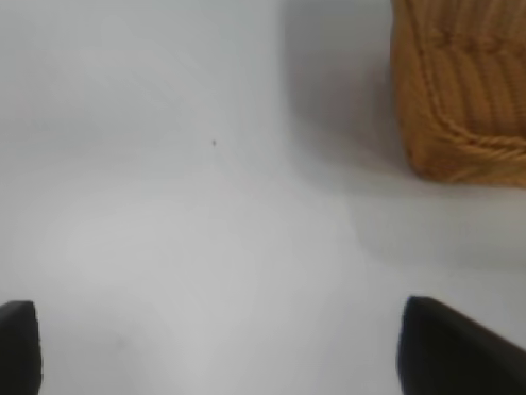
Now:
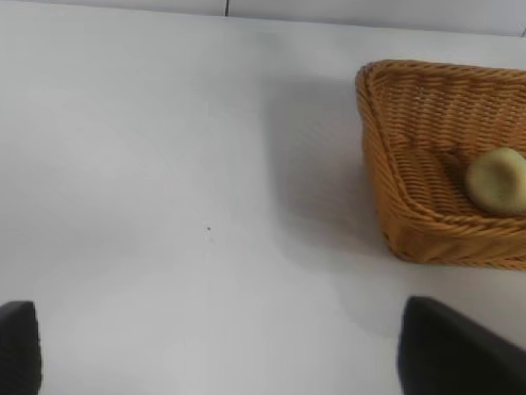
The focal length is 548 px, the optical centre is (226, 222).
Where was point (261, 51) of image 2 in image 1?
out of view
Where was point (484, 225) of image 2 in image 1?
[523, 148]
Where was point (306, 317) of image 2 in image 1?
[318, 242]
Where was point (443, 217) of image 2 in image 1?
[478, 139]
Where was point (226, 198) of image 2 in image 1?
[235, 107]
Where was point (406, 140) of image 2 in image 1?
[440, 35]
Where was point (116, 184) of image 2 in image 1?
[112, 90]
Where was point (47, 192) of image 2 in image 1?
[36, 99]
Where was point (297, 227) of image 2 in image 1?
[311, 140]
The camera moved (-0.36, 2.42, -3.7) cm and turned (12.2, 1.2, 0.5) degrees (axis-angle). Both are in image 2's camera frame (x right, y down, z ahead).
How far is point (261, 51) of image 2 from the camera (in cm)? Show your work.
In image 1: out of view, so can't triangulate
Estimated depth ≈ 64.0 cm
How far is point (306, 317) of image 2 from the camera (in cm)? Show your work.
In image 1: (318, 242)
Lens distortion: small
With the camera's turn undone = (318, 242) rotated by (-12.2, -1.2, -0.5) degrees = (310, 361)
Disparity in y = 361 − 317 = 44 px
Pixels from centre = 361 − 222 = 139 px
Depth = (focal length × move down − pixels from centre × move ahead) / disparity = (548 × 2.42 − 139 × (-3.7)) / 44 = (1326.16 − (-514.3)) / 44 = 1840.46 / 44 = 41.8 cm
